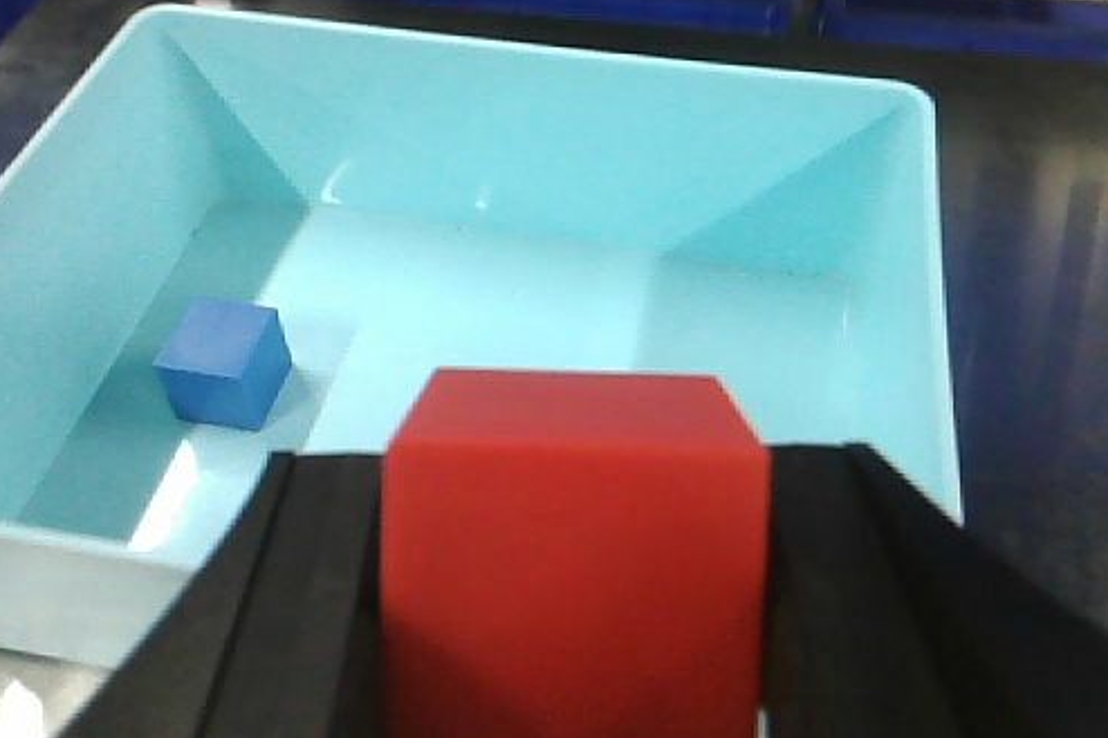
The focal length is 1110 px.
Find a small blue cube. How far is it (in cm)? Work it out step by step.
Position in the image: (220, 362)
Edges: (158, 354), (290, 372)
Apparent size = √((290 - 158)² + (372 - 354)²) = 133 px
True size ≈ 5.0 cm
Depth = focal length × true size / apparent size = 1110 × 5.0 / 133 = 41.7 cm
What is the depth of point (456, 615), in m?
0.095
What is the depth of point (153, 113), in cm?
46.3
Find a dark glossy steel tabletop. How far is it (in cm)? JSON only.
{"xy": [1106, 393], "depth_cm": 44.3}
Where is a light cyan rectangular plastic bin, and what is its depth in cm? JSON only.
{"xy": [523, 135], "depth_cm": 46.2}
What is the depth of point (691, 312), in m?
0.459
